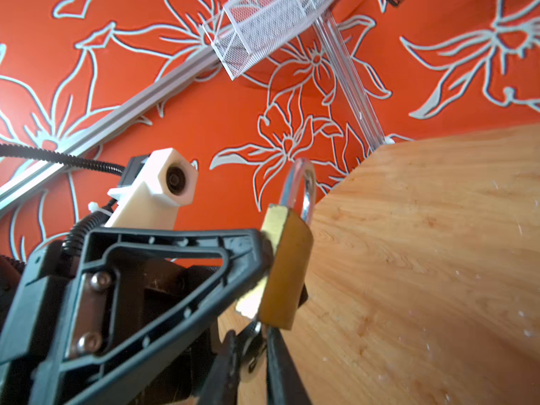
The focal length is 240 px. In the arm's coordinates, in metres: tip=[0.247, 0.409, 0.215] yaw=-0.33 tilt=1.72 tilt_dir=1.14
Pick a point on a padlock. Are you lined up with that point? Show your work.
Padlock: pixel (269, 303)
Where the gripper would land if it went straight down: below the picture
Offset right in the picture ~ 0.018 m
Offset up in the picture ~ -0.006 m, after correcting for the viewing angle (in raw pixels, the point is above the landing spot)
Picture right, in the arm's axes = (cos(yaw), sin(yaw)) = (cos(-0.33), sin(-0.33)) = (0.946, -0.324)
Picture up, in the arm's axes = (-sin(yaw), cos(yaw)) = (0.324, 0.946)
Move = offset right * picture right + offset up * picture up = 0.018 * (0.946, -0.324) + (-0.006) * (0.324, 0.946) = (0.015, -0.012) m
Target = tip + move = (0.247, 0.409) + (0.015, -0.012) = (0.262, 0.397) m
Distance to move = sqrt(0.015**2 + (-0.012)**2) = 0.019 m
Lined up (within 0.02 m)? 0.019 < 0.02, so yes
